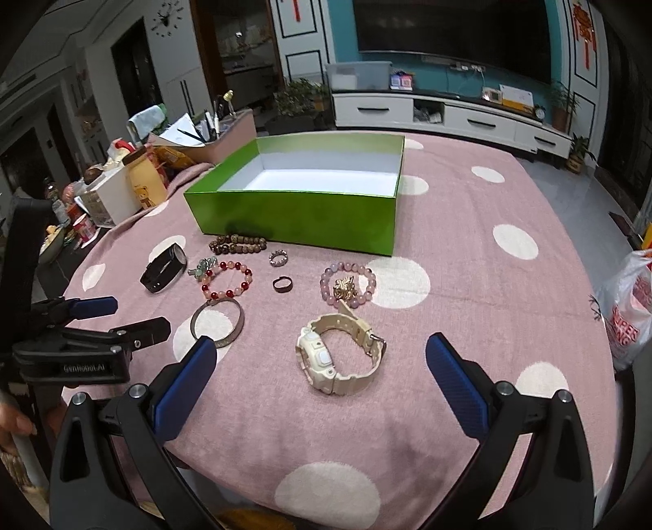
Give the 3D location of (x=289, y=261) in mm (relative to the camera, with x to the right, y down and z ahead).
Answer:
(-38, -3, 284)

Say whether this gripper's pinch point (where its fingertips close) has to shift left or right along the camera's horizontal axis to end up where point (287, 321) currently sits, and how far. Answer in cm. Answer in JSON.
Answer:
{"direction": "left", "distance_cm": 3.4}

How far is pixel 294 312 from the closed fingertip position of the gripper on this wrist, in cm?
11.0

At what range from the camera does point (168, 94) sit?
2107mm

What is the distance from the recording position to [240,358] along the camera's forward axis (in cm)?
20.5

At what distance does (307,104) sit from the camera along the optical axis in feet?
5.920

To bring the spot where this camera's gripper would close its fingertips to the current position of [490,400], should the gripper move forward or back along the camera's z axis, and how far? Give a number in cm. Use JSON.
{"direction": "back", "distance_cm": 7.1}

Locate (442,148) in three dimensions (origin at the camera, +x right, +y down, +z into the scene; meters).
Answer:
(0.273, -0.265, 0.481)

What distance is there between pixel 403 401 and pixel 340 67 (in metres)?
2.002

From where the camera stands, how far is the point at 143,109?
8.414ft

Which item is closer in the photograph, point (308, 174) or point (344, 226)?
point (344, 226)

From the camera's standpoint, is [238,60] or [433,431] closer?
[433,431]

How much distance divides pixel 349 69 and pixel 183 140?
156.7cm

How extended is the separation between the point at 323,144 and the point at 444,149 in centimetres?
28.6

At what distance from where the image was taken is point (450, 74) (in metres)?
1.388

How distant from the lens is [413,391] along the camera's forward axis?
0.166 meters

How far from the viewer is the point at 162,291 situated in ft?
0.903

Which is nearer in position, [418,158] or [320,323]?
[320,323]

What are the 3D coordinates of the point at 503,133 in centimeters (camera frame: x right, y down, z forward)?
(137.2, -99.3, 134.2)

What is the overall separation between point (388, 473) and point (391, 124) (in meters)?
1.994

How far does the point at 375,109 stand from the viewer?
1.590 meters

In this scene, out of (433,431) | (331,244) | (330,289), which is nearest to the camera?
(433,431)

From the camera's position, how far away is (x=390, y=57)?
4.762 ft

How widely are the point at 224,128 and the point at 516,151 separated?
2.072 meters

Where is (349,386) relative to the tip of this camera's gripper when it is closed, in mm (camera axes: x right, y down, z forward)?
(18, 49, 33)

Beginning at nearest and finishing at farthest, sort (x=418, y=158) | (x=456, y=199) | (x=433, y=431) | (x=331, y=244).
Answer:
(x=433, y=431) < (x=331, y=244) < (x=456, y=199) < (x=418, y=158)

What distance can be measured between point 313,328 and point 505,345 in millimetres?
176
